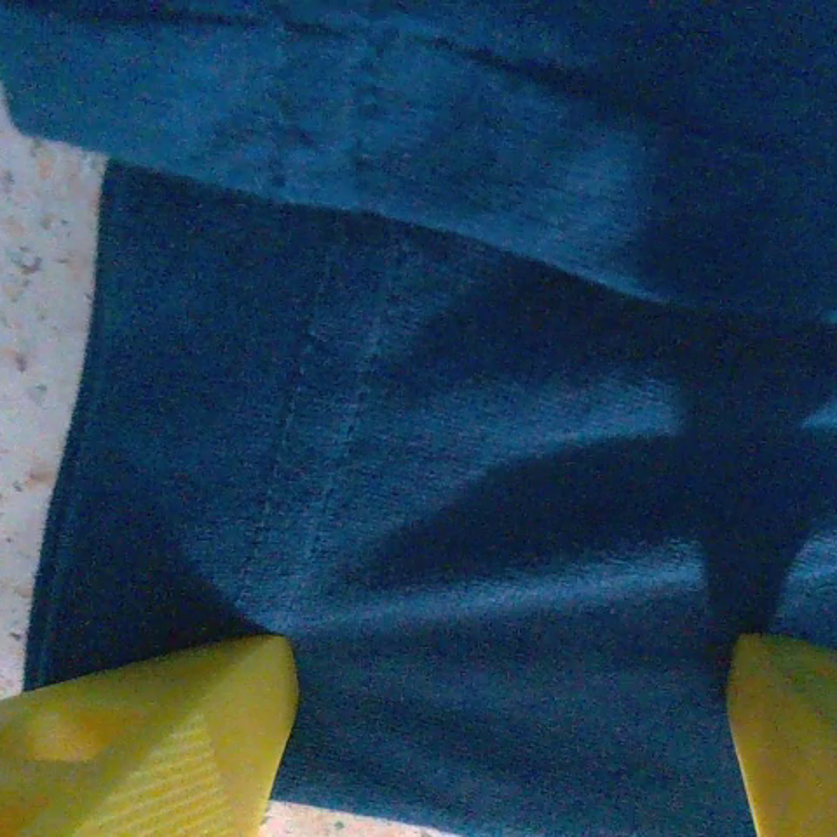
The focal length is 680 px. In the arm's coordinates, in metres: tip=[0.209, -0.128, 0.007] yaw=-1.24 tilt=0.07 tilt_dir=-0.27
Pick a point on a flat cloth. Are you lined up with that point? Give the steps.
Flat cloth: pixel (548, 438)
Spot straight below the gripper: (504, 666)
Error right in the image ≈ 0.005 m
Error up in the image ≈ 0.035 m
Image right, in the arm's axes = (cos(yaw), sin(yaw)) = (cos(-1.24), sin(-1.24)) = (0.325, -0.946)
Image up, in the arm's axes = (-sin(yaw), cos(yaw)) = (0.946, 0.325)
Move = error right × image right + error up × image up = 0.005 × (0.325, -0.946) + 0.035 × (0.946, 0.325) = (0.035, 0.007) m
Target = tip + move = (0.209, -0.128) + (0.035, 0.007) = (0.244, -0.121) m
Length of the move = √(0.035² + 0.007²) = 0.036 m
Lined up (within 0.02 m)? 0.036 ≥ 0.02, so no
